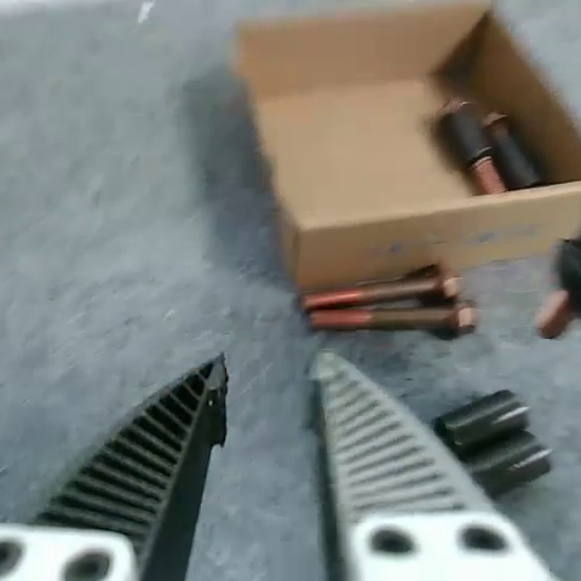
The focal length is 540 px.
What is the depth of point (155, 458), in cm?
9.6
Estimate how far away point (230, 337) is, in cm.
25.9
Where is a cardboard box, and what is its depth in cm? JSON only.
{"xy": [349, 90], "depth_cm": 35.4}
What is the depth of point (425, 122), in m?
0.336
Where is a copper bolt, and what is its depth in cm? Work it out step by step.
Position in the image: (443, 283)
Endpoints: (311, 293), (459, 282)
Span in the image = √((459 − 311)² + (293 − 282)²) = 148 px
True span ≈ 6.9 cm
Distance from the camera = focal length × true span ÷ span in the image = 540 × 6.9 ÷ 148 = 25.2 cm
